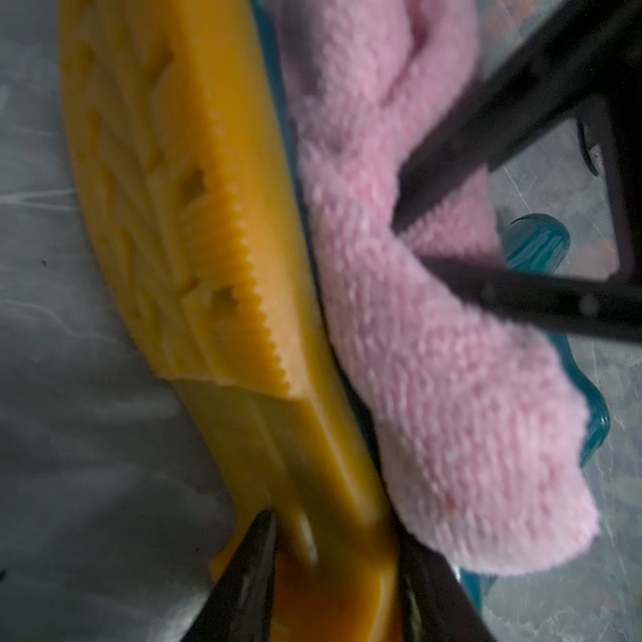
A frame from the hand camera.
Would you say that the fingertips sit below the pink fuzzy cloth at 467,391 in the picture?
yes

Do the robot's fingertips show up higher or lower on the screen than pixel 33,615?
higher

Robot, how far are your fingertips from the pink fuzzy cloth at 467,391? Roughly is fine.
roughly 0.05 m

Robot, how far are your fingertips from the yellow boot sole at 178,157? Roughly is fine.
roughly 0.09 m

